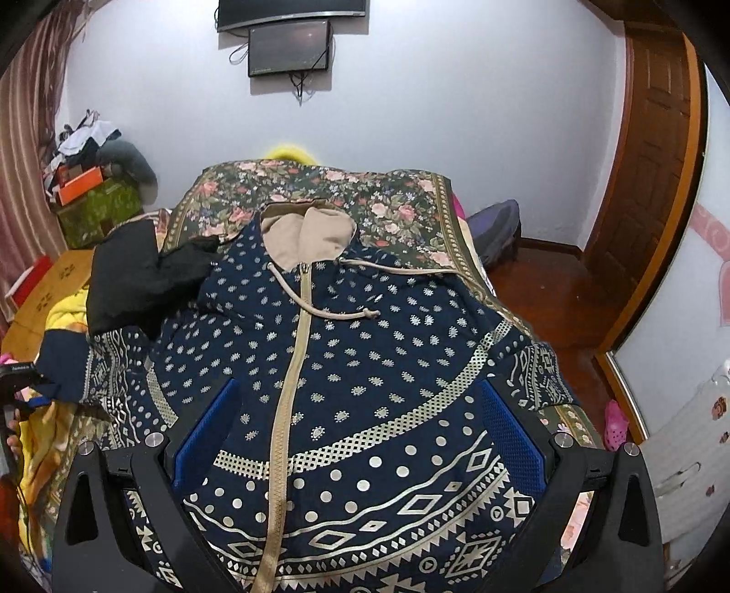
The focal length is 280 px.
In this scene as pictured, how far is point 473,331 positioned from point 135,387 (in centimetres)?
40.4

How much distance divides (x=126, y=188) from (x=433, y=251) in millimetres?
1718

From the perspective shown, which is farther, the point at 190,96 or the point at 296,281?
the point at 190,96

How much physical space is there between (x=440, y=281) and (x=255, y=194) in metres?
0.523

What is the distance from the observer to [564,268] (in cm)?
153.0

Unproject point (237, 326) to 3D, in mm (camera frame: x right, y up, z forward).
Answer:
(-143, -30, 319)

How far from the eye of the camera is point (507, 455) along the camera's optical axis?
7.8 centimetres

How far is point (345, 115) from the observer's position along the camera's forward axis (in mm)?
1184

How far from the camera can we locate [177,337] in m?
0.319

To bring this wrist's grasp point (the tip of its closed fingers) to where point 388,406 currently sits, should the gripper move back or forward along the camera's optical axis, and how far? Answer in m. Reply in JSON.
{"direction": "forward", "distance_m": 0.077}

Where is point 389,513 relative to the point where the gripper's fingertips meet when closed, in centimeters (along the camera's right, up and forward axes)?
(1.9, -8.9, 0.3)

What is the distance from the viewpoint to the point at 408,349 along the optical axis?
10.73 inches

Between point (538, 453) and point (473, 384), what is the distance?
0.601 feet

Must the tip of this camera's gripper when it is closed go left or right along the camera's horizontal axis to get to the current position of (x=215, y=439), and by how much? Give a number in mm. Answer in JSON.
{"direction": "left", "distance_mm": 51}

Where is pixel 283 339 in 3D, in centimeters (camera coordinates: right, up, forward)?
(-8.1, -4.1, 30.4)

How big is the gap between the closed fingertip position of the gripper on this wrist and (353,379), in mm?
108

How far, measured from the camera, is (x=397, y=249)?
584 millimetres

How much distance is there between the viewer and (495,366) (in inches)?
9.78

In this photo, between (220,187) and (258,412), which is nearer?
(258,412)

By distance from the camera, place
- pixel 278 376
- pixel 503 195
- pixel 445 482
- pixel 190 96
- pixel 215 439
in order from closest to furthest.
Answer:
pixel 215 439
pixel 445 482
pixel 278 376
pixel 190 96
pixel 503 195

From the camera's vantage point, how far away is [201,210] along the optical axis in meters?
0.563

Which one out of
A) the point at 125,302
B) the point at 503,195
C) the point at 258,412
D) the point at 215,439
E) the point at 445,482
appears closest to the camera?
the point at 215,439

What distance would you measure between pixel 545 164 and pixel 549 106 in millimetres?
392

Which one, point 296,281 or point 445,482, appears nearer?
point 445,482

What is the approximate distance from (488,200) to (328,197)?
48.37 inches

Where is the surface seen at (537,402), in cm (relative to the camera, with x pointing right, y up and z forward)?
(18.0, -10.0, 22.5)

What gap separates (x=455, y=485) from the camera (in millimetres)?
148
